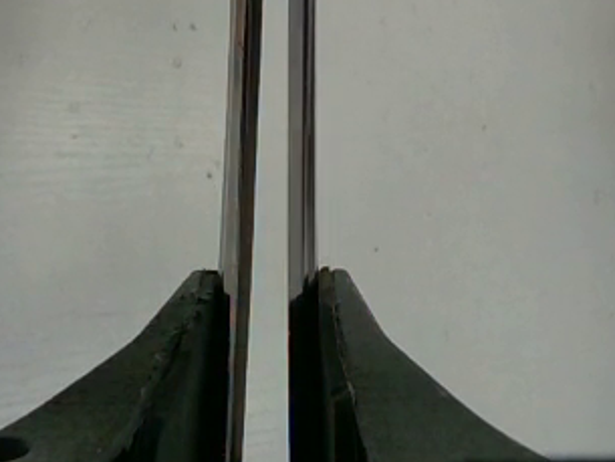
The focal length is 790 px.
1. How far do you reckon the spot at (170, 287) is from the spot at (271, 148) (inches)? No need to be exact. Number only.
3
2. which is nearer, the spot at (428, 122) or the spot at (613, 307)
spot at (428, 122)
3. Please tell me the depth of the spot at (327, 49) as seen from the camera. [inches] No need to be exact. Number only.
13
4. How far do you reckon the spot at (59, 426) is from the spot at (428, 122) (inches)? No need to be exact. Number only.
13
5. How far is the spot at (170, 287) from me, looking through this camera (inches)? No need to be exact. Number only.
12
6. Range to the spot at (59, 426) (inches)? No need to be exact. Number only.
3
